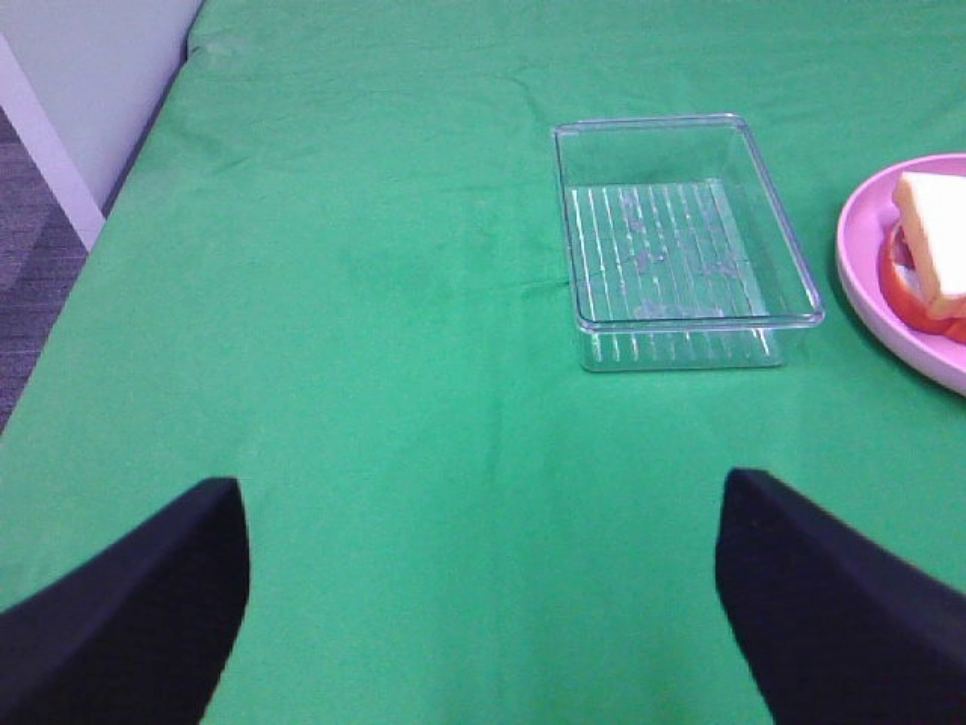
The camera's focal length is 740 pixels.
To line up with the sandwich at [935, 257], the gripper must shift right.
The sandwich at [935, 257] has a depth from the camera of 17 in.
